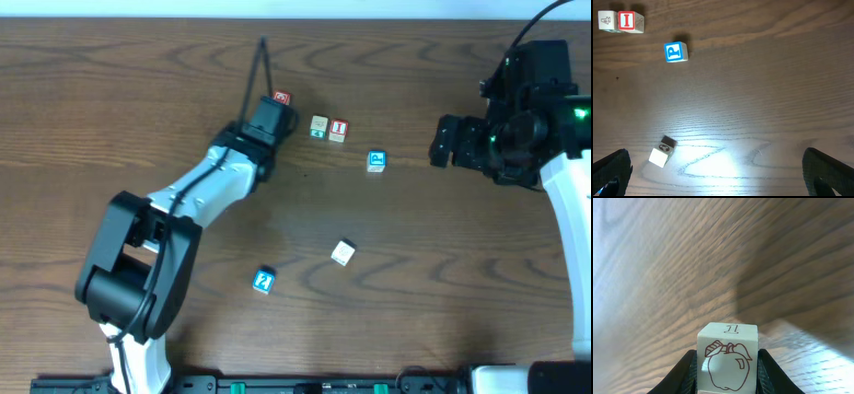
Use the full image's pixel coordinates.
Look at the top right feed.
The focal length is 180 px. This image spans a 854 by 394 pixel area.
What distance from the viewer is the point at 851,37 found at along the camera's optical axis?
282mm

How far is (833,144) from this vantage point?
313mm

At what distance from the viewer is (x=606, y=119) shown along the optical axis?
0.35 metres

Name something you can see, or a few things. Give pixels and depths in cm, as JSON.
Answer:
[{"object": "pale cube", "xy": [662, 151], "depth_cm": 32.0}, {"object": "green-faced cube", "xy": [607, 20], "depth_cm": 28.6}]

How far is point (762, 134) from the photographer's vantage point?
0.32 m

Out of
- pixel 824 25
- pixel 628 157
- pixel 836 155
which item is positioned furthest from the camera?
pixel 836 155

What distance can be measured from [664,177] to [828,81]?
0.36 metres

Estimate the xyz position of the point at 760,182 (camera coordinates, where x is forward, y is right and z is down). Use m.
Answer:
(0.339, 0.070, 0.160)

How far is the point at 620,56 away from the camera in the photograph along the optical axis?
1.073 feet

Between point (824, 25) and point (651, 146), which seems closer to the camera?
point (824, 25)

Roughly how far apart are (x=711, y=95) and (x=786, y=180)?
0.21 m

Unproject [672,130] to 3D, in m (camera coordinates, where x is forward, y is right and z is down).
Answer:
(0.341, -0.100, 0.064)

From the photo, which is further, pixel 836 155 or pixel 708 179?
pixel 708 179

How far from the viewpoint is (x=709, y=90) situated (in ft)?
1.05

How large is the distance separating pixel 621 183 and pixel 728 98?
0.25 meters

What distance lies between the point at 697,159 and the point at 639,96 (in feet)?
0.55

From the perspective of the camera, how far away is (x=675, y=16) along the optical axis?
304 millimetres

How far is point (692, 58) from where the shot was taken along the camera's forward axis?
31.3 centimetres
